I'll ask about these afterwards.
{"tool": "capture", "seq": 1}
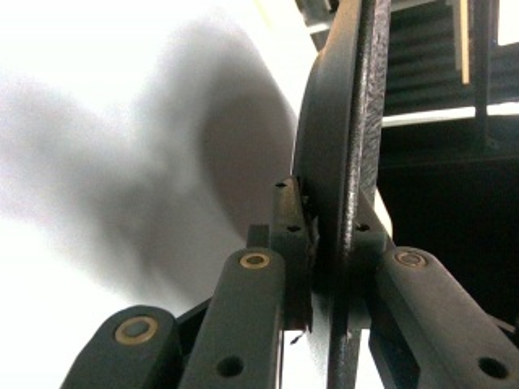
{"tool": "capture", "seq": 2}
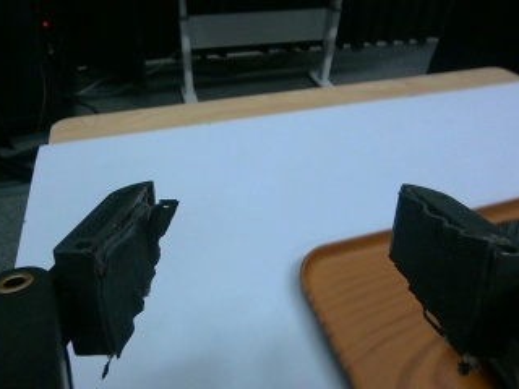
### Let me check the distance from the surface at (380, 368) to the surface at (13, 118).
1522 mm

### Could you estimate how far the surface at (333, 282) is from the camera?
275 mm

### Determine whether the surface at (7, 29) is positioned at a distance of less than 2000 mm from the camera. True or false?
true

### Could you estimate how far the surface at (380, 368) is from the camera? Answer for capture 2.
229 mm

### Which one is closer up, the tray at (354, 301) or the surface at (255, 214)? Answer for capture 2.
the tray at (354, 301)

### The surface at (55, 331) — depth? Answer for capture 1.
110 mm

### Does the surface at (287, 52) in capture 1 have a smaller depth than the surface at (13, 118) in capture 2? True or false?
true

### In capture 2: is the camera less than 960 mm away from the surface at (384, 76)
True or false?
false

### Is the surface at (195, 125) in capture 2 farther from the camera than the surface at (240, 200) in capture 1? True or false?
true

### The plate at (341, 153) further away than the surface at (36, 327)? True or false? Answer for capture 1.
false

